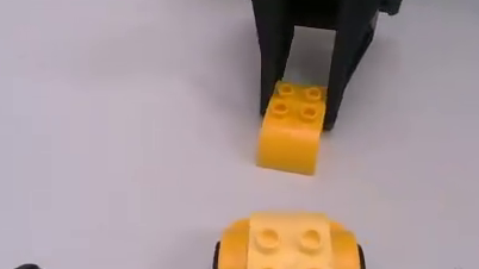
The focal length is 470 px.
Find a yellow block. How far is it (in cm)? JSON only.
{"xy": [293, 120], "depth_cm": 25.0}
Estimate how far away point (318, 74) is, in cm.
31.4
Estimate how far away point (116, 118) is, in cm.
28.1
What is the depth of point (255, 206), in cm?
23.6
